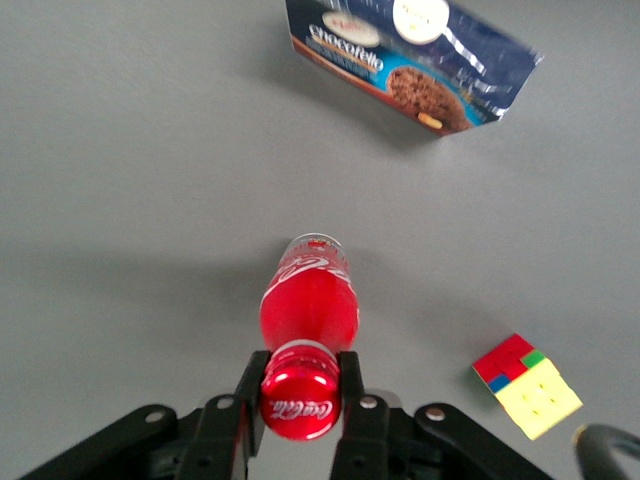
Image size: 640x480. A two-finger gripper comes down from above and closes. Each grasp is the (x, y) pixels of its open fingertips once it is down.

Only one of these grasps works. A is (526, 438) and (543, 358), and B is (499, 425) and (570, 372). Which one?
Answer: B

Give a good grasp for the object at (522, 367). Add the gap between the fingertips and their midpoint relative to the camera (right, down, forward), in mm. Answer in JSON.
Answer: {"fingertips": [[486, 406], [554, 358]], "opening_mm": 77, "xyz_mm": [183, 134, 359]}

